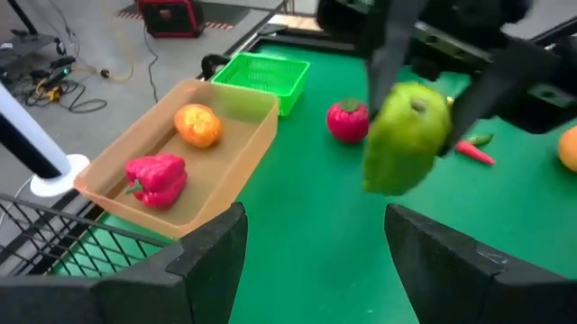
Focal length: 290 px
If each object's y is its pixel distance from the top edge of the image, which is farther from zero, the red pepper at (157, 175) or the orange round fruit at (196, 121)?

the red pepper

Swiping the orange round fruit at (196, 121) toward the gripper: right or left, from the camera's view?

right

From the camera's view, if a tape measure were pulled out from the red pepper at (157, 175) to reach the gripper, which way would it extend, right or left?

right

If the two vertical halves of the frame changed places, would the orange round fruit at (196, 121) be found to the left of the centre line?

no

